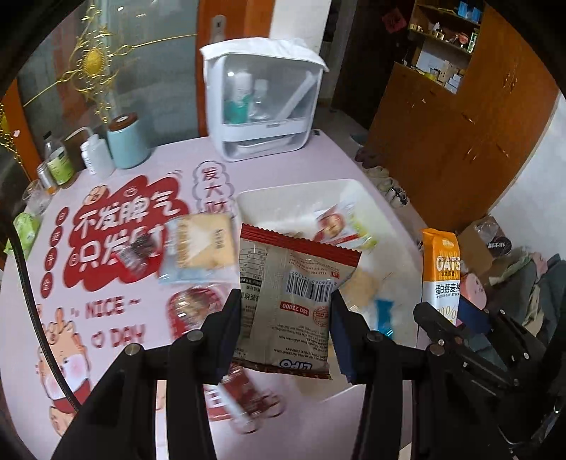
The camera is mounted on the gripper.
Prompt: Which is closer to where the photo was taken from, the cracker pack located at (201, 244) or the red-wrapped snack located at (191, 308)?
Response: the red-wrapped snack

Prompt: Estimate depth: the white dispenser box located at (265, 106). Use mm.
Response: ~439mm

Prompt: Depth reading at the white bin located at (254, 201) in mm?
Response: ~363mm

